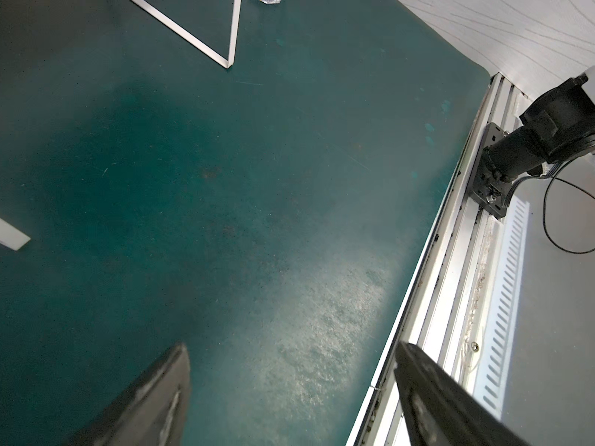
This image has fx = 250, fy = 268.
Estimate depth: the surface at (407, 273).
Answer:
309 mm
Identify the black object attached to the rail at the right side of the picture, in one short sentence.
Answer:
It is a black mechanical device with a cable, which looks like part of a robot arm or a mount.
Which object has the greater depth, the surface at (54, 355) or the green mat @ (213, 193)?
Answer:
the green mat @ (213, 193)
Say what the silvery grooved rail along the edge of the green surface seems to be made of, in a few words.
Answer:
Metal, probably aluminium
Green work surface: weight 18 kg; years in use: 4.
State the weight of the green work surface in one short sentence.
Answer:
The green work surface weighs 18 kg.
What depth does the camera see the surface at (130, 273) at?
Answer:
216 mm
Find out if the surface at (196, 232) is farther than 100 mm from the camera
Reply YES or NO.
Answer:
YES
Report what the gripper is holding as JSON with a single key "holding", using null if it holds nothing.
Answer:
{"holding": null}
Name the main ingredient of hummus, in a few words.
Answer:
Chickpeas
